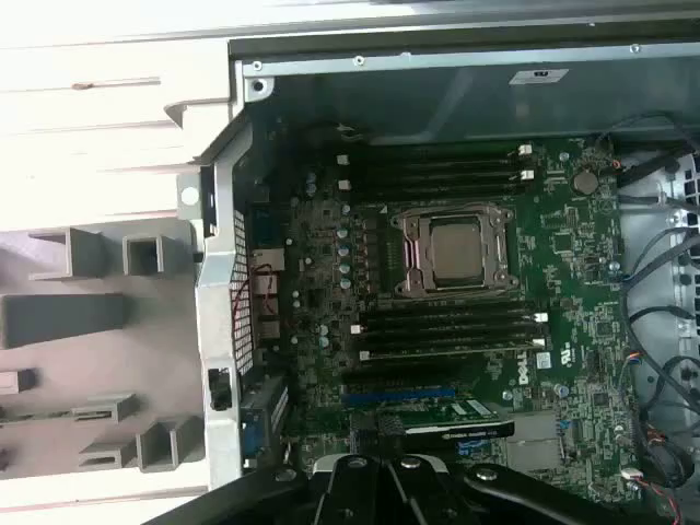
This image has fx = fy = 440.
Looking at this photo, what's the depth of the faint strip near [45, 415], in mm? Around 356 millimeters.
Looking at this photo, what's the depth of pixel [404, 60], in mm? Around 212 millimeters.
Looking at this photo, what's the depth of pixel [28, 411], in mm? Around 358 millimeters.
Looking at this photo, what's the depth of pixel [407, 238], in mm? Around 355 millimeters.
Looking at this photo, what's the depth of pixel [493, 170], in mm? Around 360 millimeters.
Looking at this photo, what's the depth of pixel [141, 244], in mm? Around 338 millimeters.
